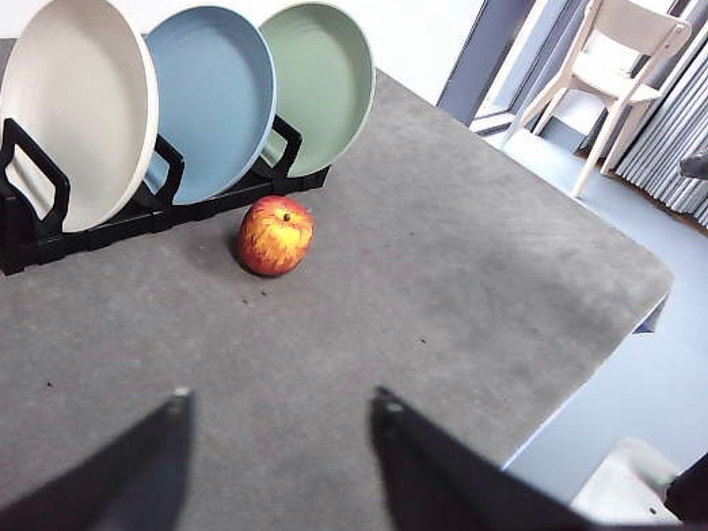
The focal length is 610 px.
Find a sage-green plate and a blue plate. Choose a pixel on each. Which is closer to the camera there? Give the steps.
Sage-green plate: pixel (318, 82), depth ≈ 71.5 cm
Blue plate: pixel (212, 102), depth ≈ 62.1 cm
Comparison: 62.1 < 71.5
Closer to the camera: blue plate
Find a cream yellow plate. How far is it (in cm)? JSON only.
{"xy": [77, 102], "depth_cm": 56.1}
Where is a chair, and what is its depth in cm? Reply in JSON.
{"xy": [636, 22], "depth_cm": 276.6}
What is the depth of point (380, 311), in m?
0.627
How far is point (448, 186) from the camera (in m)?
0.879
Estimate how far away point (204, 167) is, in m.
0.608
